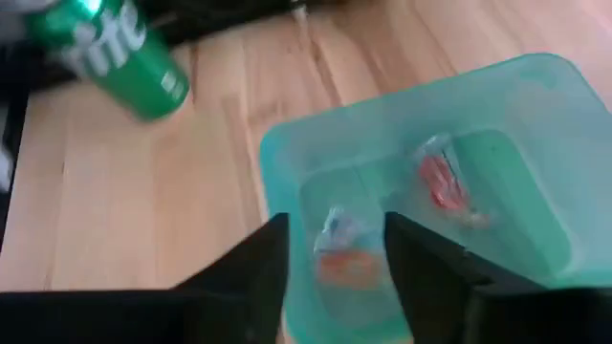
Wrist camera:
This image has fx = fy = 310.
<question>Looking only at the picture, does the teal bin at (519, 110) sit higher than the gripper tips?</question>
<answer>Yes</answer>
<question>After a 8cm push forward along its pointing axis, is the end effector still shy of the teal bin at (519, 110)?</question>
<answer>Yes</answer>
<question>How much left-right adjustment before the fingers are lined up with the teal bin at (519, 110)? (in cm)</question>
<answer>Right: 12.8cm</answer>
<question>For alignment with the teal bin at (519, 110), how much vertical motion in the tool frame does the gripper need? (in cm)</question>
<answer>Up: 2.2cm</answer>
